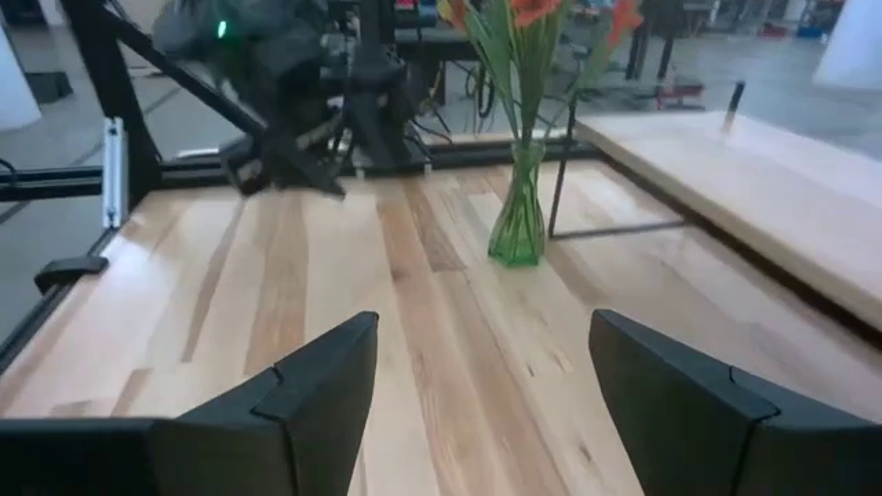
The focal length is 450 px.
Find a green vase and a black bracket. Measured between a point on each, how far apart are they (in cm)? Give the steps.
Green vase: at (516, 248), depth ≈ 49.2 cm
Black bracket: at (62, 270), depth ≈ 46.1 cm
Gap in the image plane ≈ 47.7 cm
Depth gap = 49.2 − 46.1 = 3.1 cm
Straight-line distance = √(gap in the image plane² + depth gap²) = √(47.7² + 3.1²) = 47.8 cm
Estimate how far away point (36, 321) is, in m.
0.406
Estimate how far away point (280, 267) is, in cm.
48.7
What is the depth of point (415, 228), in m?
0.568
